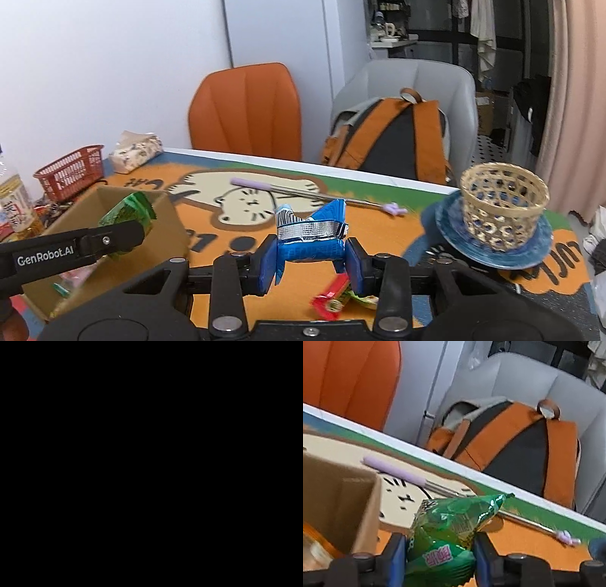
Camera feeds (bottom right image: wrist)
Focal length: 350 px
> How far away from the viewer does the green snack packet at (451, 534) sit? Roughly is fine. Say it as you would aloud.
One hundred forty millimetres.
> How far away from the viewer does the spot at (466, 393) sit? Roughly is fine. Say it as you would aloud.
Nine hundred seventeen millimetres.
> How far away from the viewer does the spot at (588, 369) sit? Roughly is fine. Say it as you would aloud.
Two thousand four hundred sixty-two millimetres.
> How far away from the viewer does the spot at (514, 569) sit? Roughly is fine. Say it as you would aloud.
One hundred seven millimetres.
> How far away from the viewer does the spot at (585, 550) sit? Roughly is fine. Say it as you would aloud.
Four hundred fifty millimetres.
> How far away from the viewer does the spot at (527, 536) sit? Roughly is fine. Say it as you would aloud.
Four hundred forty-one millimetres.
